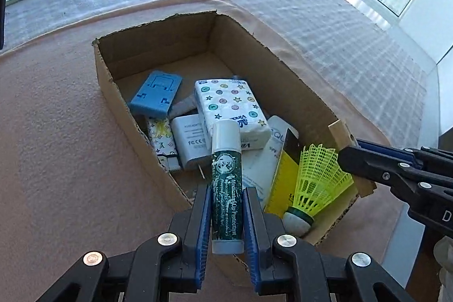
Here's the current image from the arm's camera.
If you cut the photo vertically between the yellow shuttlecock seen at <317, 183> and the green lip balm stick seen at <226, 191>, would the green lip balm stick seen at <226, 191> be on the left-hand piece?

yes

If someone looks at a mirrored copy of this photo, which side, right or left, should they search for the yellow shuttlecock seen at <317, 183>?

left

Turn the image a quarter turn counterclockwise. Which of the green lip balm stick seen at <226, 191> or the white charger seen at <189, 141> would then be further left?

the white charger

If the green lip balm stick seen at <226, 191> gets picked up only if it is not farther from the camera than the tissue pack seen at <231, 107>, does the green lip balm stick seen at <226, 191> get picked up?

yes

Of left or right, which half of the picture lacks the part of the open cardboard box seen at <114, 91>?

right

